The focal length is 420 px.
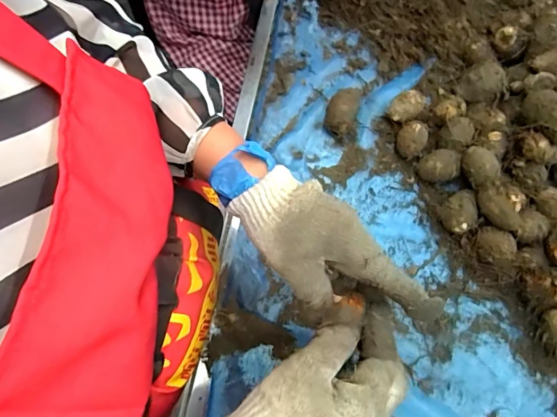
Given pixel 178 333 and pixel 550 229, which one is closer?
pixel 178 333

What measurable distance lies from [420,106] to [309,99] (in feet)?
0.452

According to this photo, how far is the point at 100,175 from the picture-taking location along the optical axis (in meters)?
0.231

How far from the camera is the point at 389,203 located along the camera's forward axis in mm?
511

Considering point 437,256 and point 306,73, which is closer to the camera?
point 437,256

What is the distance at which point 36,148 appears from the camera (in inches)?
8.21

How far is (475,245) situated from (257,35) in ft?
1.241

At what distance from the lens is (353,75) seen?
0.564m

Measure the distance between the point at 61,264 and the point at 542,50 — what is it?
0.564m

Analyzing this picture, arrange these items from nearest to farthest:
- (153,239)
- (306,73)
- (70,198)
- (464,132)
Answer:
(70,198) → (153,239) → (464,132) → (306,73)

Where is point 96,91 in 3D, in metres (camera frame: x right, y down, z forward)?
(-0.105, -0.068, 0.244)

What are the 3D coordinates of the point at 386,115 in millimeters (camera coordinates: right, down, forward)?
(135, -116, 532)

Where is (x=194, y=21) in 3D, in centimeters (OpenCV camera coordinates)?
(-11.3, -25.1, 56.9)

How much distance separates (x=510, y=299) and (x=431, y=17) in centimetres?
36.9

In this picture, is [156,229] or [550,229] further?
[550,229]

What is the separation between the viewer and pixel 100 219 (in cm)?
22.4

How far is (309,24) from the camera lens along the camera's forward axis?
1.935ft

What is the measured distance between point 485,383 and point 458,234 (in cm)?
16.2

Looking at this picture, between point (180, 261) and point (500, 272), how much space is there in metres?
0.344

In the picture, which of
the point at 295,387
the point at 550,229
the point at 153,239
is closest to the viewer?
the point at 153,239

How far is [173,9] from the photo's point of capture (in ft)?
1.833

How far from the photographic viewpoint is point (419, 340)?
18.14 inches

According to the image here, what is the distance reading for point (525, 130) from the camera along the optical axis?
1.540ft
